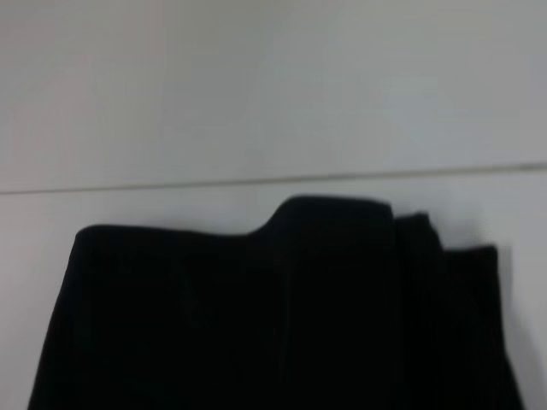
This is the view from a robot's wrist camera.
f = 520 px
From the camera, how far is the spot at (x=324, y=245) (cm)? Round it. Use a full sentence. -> The camera is separated from the spot at (x=324, y=245) by 28 cm.
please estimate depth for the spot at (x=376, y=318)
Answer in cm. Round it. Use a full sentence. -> The spot at (x=376, y=318) is at a depth of 25 cm.
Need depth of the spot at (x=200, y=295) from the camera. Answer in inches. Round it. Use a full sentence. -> The z-distance from the camera to the spot at (x=200, y=295) is 12 in.
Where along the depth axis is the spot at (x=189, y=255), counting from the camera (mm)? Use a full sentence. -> The spot at (x=189, y=255) sits 321 mm from the camera.
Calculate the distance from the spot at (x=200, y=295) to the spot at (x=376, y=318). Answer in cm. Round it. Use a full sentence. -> The direct distance between the spot at (x=200, y=295) and the spot at (x=376, y=318) works out to 11 cm.
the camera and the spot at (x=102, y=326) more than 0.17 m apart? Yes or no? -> Yes
